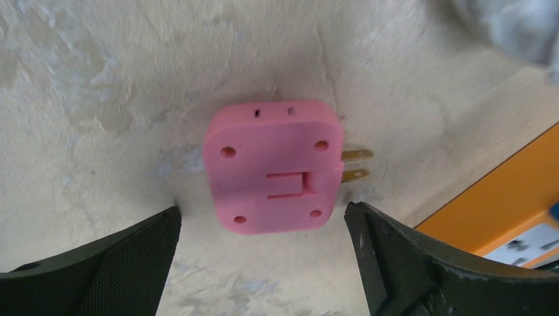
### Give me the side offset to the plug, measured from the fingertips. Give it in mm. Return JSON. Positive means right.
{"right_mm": 4}

